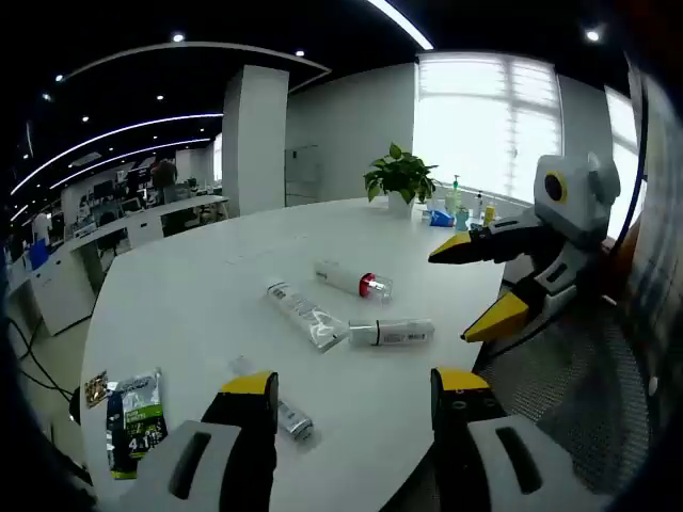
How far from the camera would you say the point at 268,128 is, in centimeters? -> About 241.2 cm
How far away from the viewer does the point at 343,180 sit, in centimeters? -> About 299.9 cm
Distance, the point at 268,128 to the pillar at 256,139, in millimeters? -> About 242 mm
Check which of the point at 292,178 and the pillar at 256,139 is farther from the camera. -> The point at 292,178
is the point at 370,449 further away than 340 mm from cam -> No
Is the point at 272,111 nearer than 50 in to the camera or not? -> No
